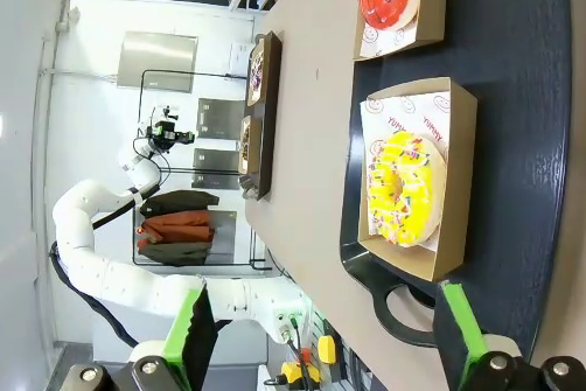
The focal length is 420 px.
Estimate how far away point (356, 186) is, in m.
0.453
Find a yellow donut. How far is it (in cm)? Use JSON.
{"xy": [407, 174], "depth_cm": 32.4}
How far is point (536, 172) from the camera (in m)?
0.242
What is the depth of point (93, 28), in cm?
381.5
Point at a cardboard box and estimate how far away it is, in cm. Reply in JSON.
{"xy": [448, 259], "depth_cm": 29.7}
